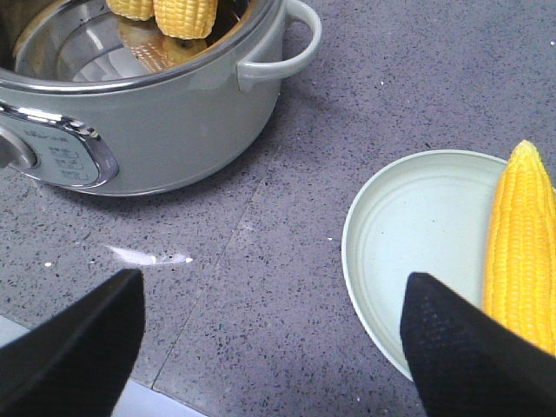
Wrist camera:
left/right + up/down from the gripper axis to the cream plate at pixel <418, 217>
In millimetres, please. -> 115mm right and 74mm down
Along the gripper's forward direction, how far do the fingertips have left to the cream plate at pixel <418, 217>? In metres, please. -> About 0.221m
